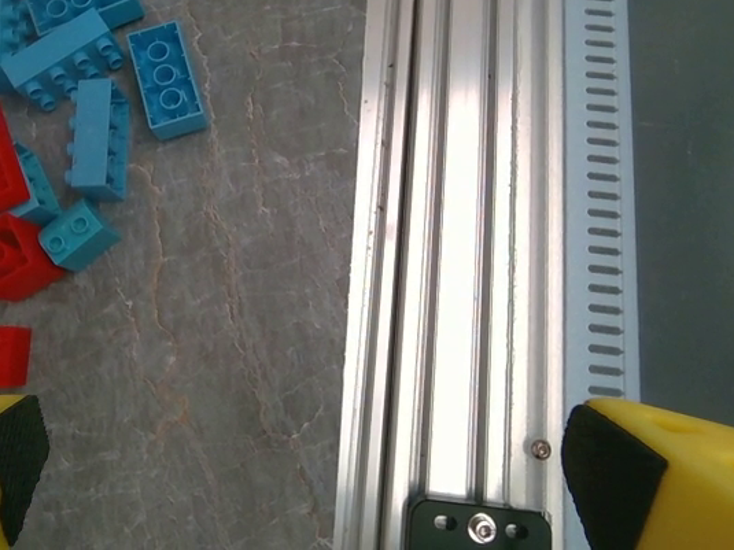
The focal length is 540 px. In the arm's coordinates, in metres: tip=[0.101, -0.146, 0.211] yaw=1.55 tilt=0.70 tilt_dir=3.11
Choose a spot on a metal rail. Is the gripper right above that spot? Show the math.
Metal rail: pixel (469, 166)
Spot straight below the gripper: (306, 378)
Offset right in the image ≈ 0.099 m
Offset up in the image ≈ 0.120 m
Image right, in the arm's axes = (cos(yaw), sin(yaw)) = (cos(1.55), sin(1.55)) = (0.021, 1.000)
Image up, in the arm's axes = (-sin(yaw), cos(yaw)) = (-1.000, 0.021)
Move = offset right * image right + offset up * image up = 0.099 * (0.021, 1.000) + 0.120 * (-1.000, 0.021) = (-0.118, 0.102) m
Target = tip + move = (0.101, -0.146) + (-0.118, 0.102) = (-0.017, -0.044) m
Length of the move = sqrt((-0.118)^2 + 0.102^2) = 0.156 m
Lined up (within 0.02 m)? 0.156 >= 0.02, so no
